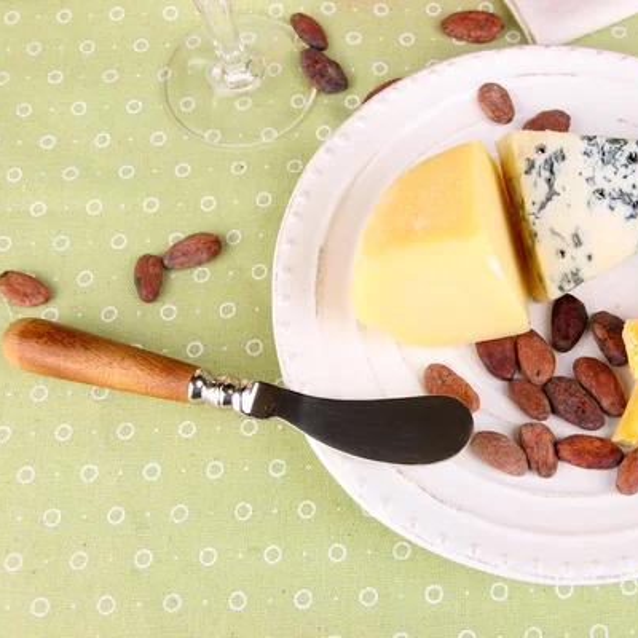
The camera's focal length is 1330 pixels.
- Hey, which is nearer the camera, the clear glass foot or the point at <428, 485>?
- The point at <428, 485>.
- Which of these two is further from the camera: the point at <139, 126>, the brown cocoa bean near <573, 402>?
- The point at <139, 126>.
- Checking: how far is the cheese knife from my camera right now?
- 48.5 centimeters.
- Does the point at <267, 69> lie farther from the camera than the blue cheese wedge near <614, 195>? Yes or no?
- Yes.
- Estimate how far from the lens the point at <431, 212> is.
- 47.5 centimeters.
